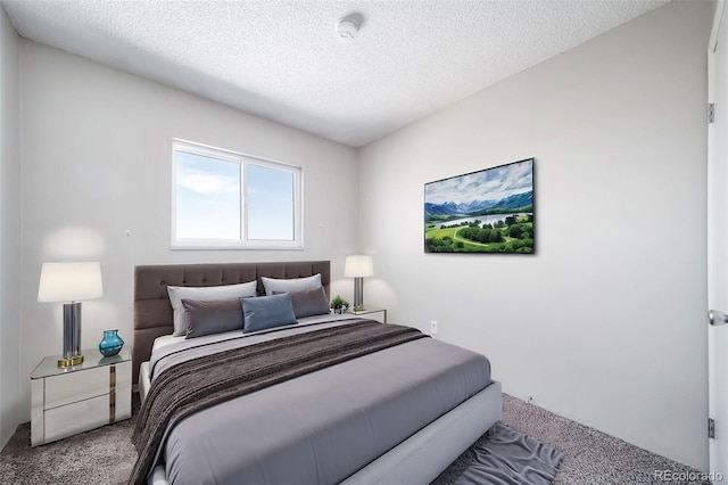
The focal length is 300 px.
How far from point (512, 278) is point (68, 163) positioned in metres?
3.65

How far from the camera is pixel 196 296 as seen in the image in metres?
2.55

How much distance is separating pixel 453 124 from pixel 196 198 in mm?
2701

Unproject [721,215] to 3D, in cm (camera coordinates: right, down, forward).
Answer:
(163, -12, 137)

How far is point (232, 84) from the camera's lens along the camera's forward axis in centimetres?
269

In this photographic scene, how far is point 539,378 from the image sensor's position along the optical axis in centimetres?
240

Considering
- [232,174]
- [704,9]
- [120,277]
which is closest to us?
[704,9]

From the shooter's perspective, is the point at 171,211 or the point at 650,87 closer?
the point at 650,87

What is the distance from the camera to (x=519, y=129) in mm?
2547

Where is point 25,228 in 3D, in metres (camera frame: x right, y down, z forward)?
(-2.40, -0.10, 2.13)

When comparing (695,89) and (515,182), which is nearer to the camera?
(695,89)

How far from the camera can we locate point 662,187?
6.09ft

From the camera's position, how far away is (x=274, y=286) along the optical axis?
2988 millimetres

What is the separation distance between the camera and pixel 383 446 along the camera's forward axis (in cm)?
135

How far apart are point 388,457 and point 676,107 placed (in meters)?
2.55

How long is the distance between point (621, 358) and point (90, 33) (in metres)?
4.24

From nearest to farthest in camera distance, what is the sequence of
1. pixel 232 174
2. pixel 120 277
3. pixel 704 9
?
pixel 704 9 → pixel 120 277 → pixel 232 174

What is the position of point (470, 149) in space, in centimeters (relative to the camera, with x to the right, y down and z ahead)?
(103, -90, 291)

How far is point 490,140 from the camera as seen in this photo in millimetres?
2746

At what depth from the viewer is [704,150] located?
1718 mm

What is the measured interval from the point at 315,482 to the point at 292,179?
10.4 feet

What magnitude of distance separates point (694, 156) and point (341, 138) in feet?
10.6

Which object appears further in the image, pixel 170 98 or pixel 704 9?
pixel 170 98
